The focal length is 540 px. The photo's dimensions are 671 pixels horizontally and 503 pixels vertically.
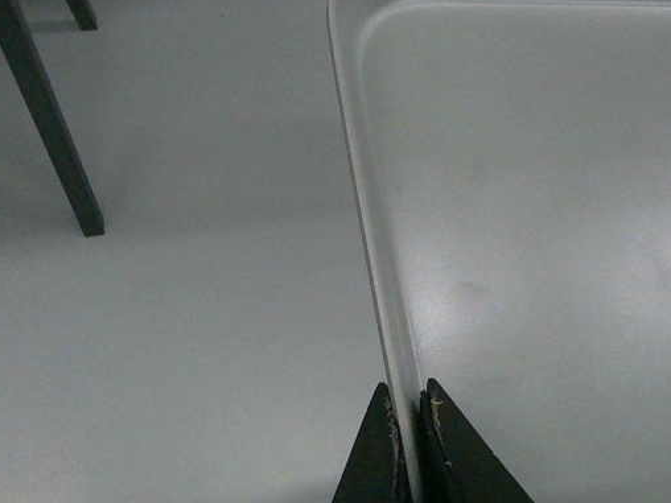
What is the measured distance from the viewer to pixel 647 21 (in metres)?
0.156

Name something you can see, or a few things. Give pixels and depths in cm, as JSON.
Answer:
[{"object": "tray", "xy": [558, 218], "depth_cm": 12.1}]

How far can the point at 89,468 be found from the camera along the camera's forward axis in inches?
32.28

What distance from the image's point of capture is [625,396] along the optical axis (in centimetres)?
10.4

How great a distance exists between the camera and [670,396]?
10.5 cm

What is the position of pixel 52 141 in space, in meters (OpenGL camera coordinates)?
(-0.465, 0.180, -0.898)

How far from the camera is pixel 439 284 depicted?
0.363 ft

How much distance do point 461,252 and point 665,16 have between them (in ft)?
0.365

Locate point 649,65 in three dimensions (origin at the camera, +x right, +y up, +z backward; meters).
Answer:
(0.088, 0.053, -0.148)

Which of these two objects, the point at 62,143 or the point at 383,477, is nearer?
the point at 383,477

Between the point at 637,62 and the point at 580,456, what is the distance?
0.367ft

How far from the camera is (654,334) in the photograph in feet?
0.364

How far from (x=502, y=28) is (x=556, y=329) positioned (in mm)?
86

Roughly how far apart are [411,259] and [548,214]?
3.6 cm

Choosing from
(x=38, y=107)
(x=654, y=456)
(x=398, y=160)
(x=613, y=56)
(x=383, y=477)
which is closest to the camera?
(x=383, y=477)

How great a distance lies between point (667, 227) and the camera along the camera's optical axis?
0.405 ft

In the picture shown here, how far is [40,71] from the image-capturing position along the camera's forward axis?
2.712 feet

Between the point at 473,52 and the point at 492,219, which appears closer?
the point at 492,219
